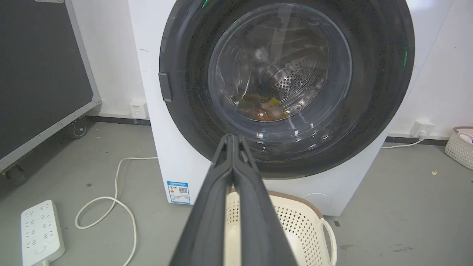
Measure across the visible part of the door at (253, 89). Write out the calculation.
True span ≈ 48.6 cm
Endpoints: (161, 89), (406, 89)
Span in pixels = 406 − 161 = 245 px
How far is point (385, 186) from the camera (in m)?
0.784
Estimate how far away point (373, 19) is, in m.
0.297
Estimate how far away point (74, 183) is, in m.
0.738
